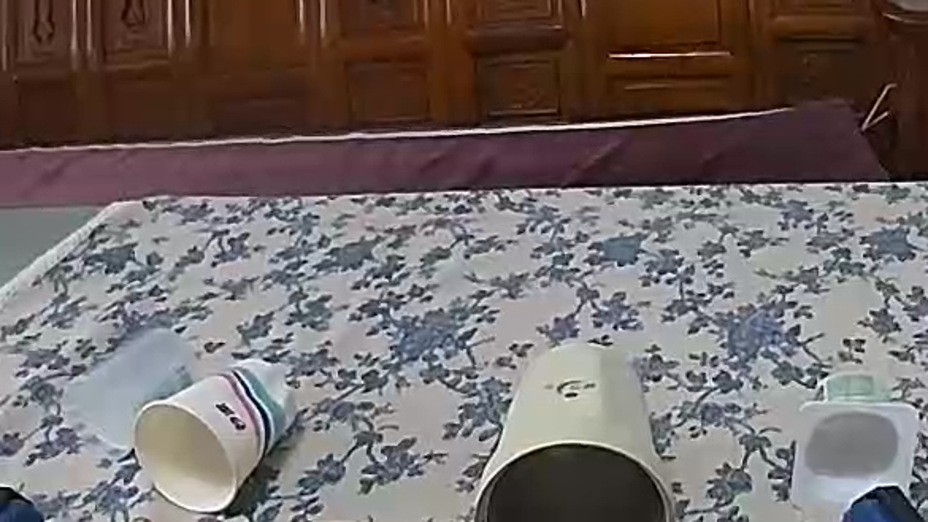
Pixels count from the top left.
Depth estimate for the white paper cup at [205, 437], please. Answer in a sentence.
=> I'd say 20 in.
3 in wide hole, the white paper cup at [205, 437] pass or not
(yes/no)
=> yes
